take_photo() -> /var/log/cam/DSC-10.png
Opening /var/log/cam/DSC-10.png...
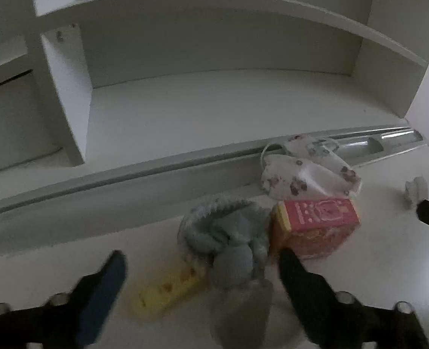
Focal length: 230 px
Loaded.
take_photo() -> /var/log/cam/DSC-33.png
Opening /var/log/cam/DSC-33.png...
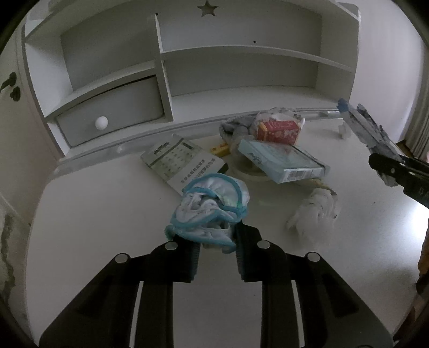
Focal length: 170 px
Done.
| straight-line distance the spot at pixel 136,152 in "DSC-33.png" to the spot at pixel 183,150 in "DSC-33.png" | 0.09 meters. |
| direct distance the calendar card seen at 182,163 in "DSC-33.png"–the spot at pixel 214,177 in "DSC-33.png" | 0.08 meters. |
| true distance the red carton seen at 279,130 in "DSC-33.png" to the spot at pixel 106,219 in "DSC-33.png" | 0.22 meters. |
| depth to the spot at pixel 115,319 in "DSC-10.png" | 0.11 meters. |
